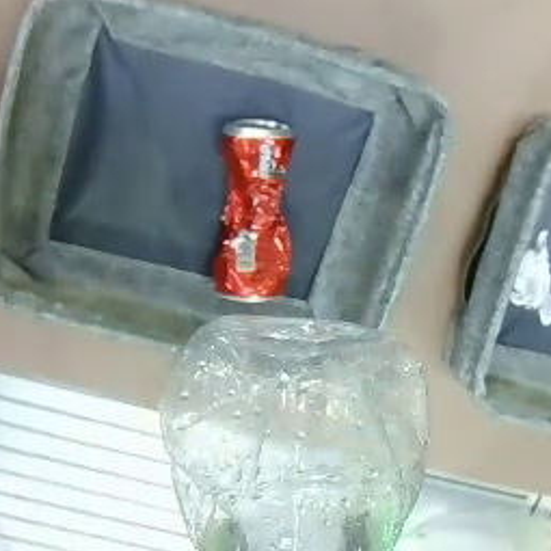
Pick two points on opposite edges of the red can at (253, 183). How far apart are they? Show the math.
Real size: about 12.9 cm
Opposite edges: (252, 301), (255, 120)
Apparent size = sqrt((255 - 252)^2 + (301 - 120)^2) = 181 px
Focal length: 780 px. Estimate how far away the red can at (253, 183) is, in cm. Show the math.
Depth = focal length * real size / apparent size = 780 * 12.9 / 181 = 55.6 cm
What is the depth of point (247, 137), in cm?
50.9
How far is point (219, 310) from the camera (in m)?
0.60
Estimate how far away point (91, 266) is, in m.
0.59
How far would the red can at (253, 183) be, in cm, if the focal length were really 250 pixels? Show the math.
Depth = focal length * real size / apparent size = 250 * 12.9 / 181 = 17.8 cm
